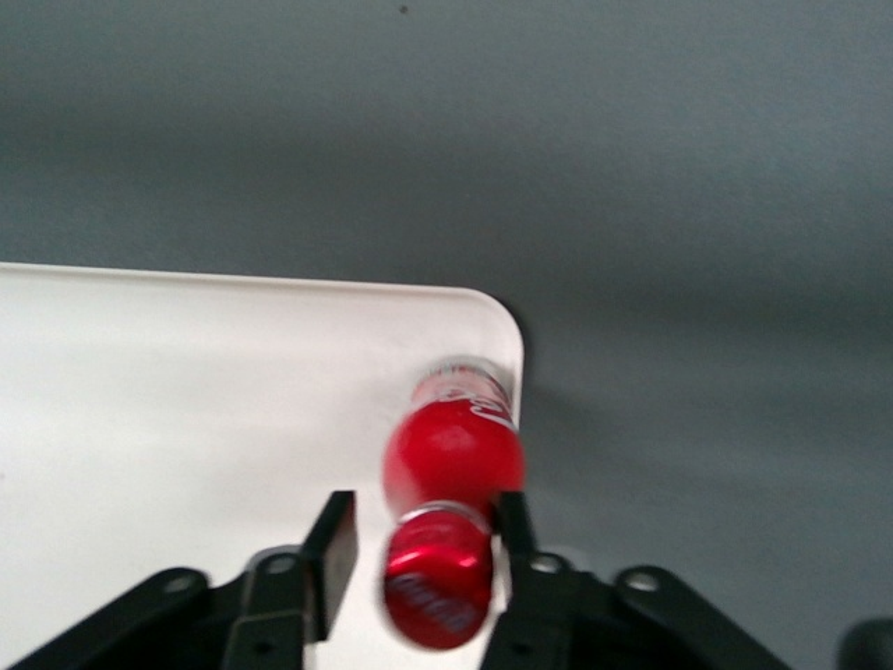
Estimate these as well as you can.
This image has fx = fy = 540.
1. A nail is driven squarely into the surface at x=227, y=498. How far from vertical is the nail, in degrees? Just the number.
0
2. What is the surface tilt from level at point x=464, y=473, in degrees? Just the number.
53
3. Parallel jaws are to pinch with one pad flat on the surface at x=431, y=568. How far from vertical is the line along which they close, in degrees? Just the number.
4
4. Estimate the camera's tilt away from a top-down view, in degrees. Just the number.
3
